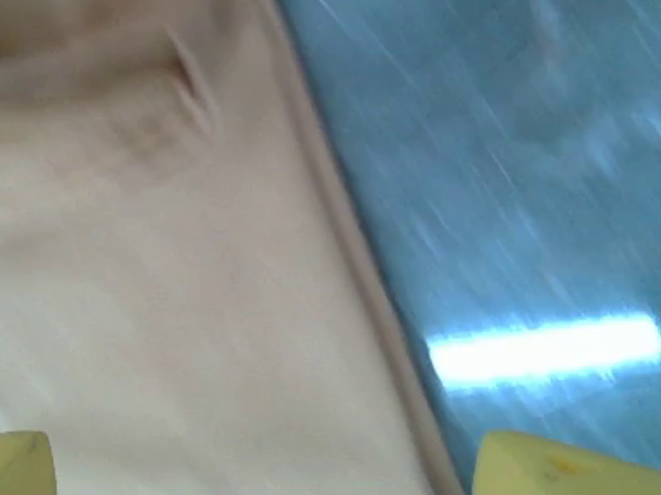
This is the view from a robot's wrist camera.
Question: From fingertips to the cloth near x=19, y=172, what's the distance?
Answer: 4.2 in

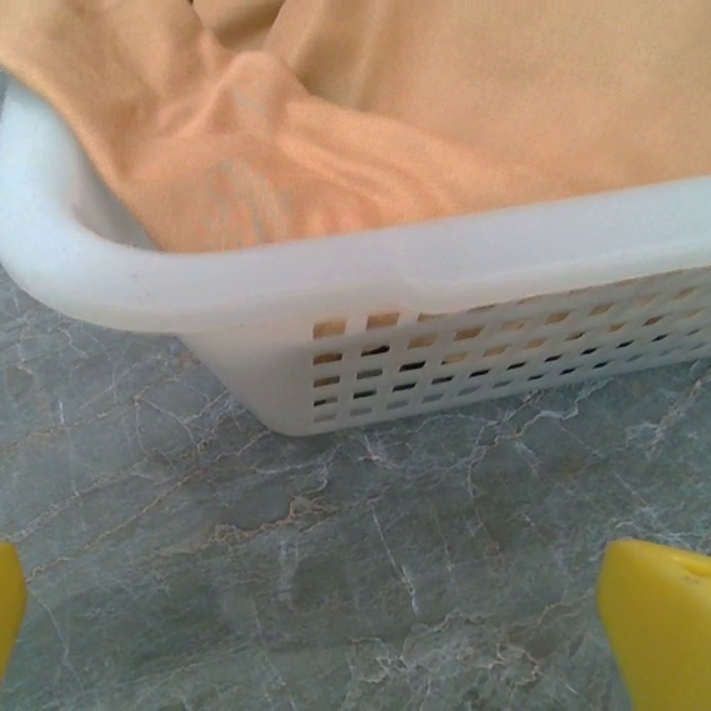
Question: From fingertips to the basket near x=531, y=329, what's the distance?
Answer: 3.1 in

